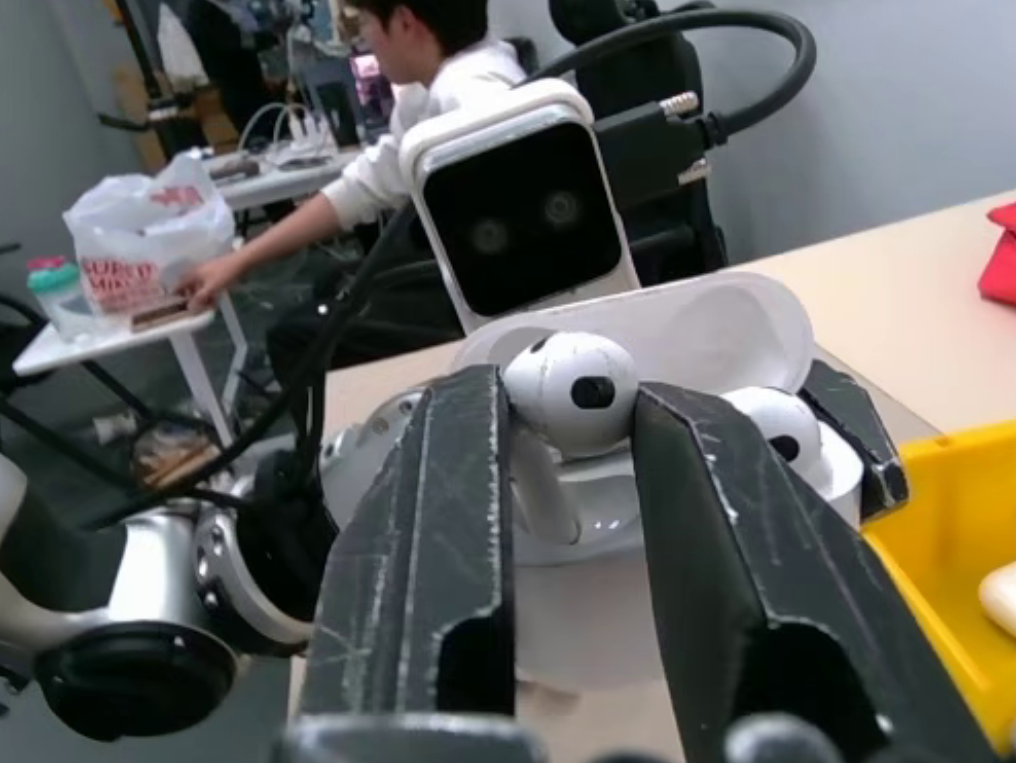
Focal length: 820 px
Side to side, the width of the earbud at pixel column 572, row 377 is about 15 millimetres.
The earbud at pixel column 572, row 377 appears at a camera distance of 98 millimetres.
